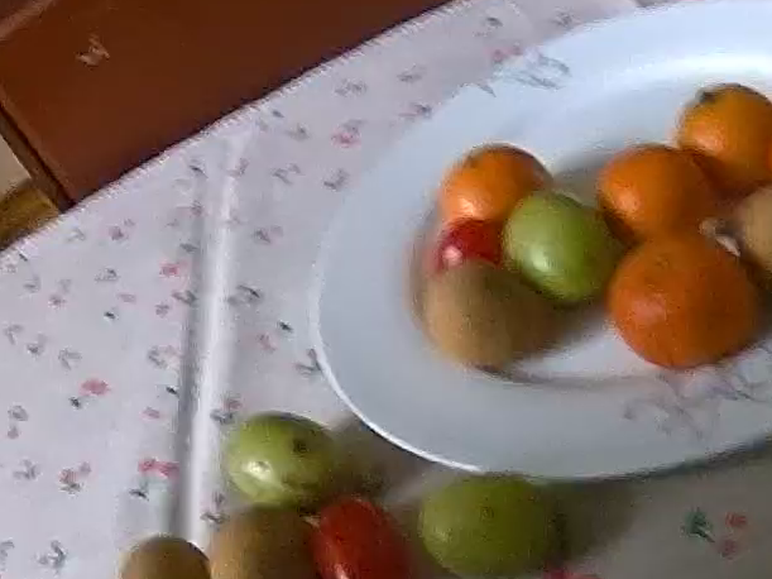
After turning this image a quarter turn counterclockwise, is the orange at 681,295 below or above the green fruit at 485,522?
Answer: above
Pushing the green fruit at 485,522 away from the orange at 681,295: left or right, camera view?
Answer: left
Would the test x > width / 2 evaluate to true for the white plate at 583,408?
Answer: yes
